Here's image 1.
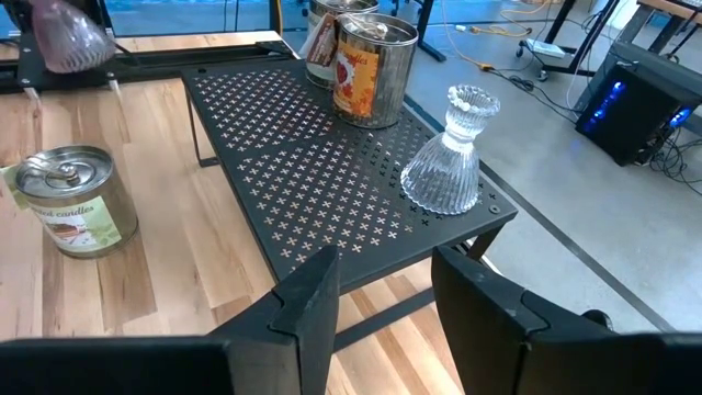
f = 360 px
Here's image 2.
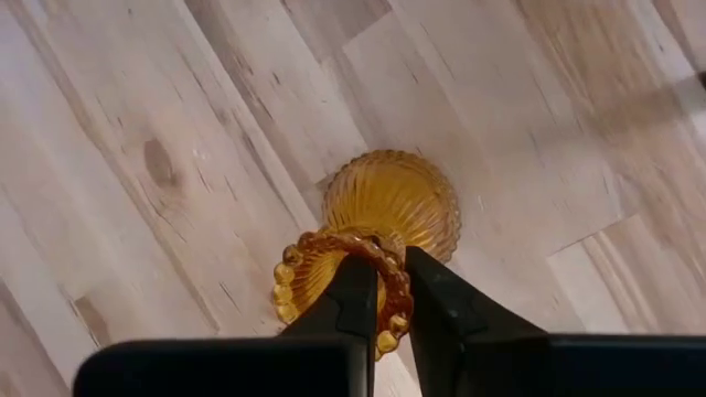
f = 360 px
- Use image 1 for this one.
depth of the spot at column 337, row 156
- 327 mm
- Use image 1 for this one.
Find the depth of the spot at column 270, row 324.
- 60 mm
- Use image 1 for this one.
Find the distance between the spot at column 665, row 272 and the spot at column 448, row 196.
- 1938 mm
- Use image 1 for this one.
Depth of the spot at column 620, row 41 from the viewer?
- 2338 mm
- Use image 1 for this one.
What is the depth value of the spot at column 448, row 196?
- 289 mm
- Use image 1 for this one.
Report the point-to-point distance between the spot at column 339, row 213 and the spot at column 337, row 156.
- 71 mm
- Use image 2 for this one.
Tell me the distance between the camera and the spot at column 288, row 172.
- 186 mm
